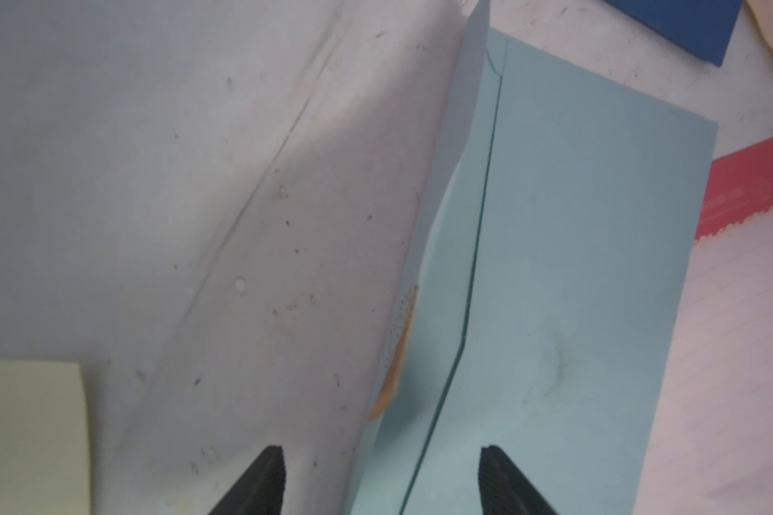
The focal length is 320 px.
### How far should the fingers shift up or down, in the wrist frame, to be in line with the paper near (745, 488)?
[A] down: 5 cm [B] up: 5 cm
[A]

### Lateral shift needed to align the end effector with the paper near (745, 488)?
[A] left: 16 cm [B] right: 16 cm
[B]

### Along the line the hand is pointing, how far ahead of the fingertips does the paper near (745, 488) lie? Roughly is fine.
3 cm

